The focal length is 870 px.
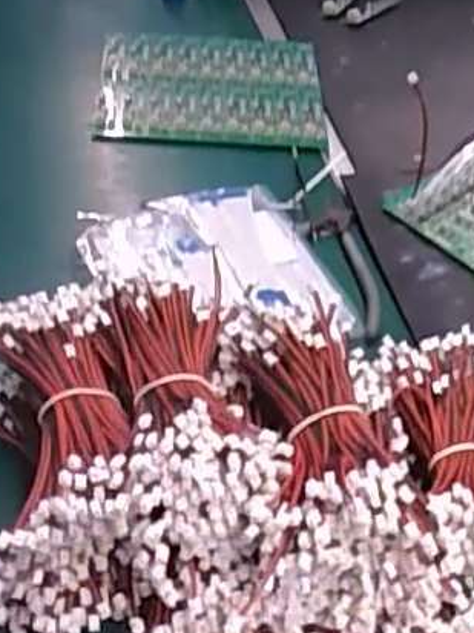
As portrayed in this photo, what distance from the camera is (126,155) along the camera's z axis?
0.70 m

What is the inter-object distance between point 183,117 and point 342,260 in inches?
7.96

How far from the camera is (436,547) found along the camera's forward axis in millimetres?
386

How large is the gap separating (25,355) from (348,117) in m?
0.43

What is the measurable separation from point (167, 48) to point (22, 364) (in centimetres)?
44.8

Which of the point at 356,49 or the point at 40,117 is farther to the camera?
the point at 356,49

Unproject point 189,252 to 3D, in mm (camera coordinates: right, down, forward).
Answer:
(-33, -44, 610)

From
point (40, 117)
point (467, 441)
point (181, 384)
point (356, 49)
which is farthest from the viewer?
point (356, 49)

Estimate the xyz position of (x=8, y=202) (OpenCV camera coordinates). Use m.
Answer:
(-0.176, -0.088, 0.687)

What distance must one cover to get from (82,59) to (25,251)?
0.27 meters

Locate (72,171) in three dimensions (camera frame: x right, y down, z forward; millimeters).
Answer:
(-127, -112, 691)

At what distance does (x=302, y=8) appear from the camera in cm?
90.0

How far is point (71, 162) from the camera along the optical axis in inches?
27.60

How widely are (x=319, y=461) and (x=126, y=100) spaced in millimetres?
448

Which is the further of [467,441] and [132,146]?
[132,146]

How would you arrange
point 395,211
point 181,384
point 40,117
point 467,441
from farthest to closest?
point 40,117 → point 395,211 → point 467,441 → point 181,384

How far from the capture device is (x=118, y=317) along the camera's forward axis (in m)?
0.47

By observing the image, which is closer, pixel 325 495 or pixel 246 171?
pixel 325 495

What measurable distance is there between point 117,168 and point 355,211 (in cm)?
18.8

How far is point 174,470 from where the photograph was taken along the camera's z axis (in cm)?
38.7

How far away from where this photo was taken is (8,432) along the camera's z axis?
0.50m

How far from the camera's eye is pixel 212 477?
382 mm

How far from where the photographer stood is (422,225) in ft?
2.18
